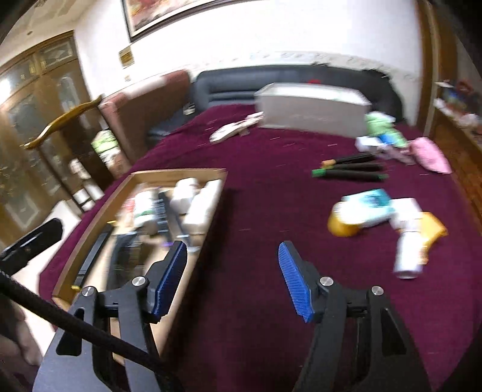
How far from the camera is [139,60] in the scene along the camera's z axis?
4.990 feet

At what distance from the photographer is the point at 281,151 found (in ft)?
1.227

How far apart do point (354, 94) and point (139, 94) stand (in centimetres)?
130.3

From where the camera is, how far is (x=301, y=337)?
138mm

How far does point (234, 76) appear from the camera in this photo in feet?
4.042

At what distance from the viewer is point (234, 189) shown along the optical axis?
31.5cm

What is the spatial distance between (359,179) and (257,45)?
59.57 inches

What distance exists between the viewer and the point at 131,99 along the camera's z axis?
1.015m

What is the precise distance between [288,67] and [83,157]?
1.463 m

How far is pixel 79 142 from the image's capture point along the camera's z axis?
0.532 meters

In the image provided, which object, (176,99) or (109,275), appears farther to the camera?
(176,99)

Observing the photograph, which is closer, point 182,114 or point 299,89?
point 299,89

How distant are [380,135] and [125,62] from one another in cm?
261.9

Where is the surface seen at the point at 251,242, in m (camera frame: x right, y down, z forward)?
(0.024, 0.056, 0.236)

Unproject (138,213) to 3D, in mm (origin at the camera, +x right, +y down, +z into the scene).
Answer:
(-138, 20, 247)

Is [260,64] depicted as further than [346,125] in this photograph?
Yes

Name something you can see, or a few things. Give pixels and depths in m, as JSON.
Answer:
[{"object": "white key fob", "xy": [232, 129], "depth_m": 0.442}, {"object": "grey box", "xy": [313, 113], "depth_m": 0.378}, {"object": "shallow cardboard tray", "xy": [143, 256], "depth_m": 0.227}]

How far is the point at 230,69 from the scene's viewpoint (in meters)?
1.287
